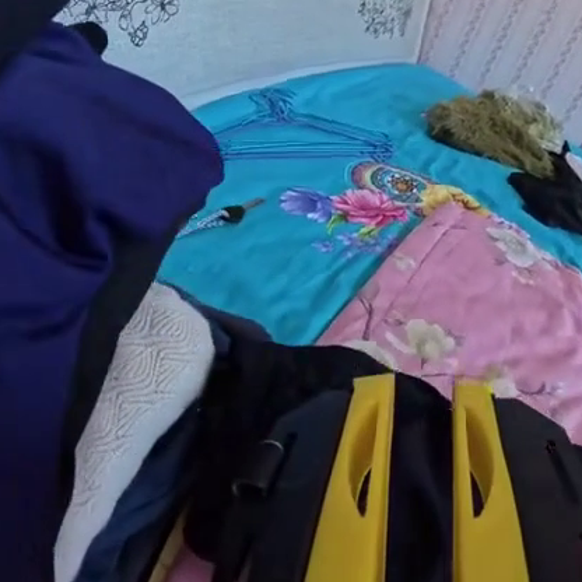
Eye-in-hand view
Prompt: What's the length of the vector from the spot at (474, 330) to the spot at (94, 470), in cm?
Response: Best guess: 43.2 cm.

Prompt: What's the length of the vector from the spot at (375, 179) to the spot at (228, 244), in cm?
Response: Best guess: 34.5 cm.

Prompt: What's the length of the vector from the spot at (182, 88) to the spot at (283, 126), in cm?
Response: Best guess: 23.1 cm.

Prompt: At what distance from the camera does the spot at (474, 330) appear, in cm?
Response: 45.7 cm.

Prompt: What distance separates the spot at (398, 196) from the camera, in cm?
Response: It's 71.6 cm away.

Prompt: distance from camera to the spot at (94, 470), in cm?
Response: About 20.4 cm from the camera.

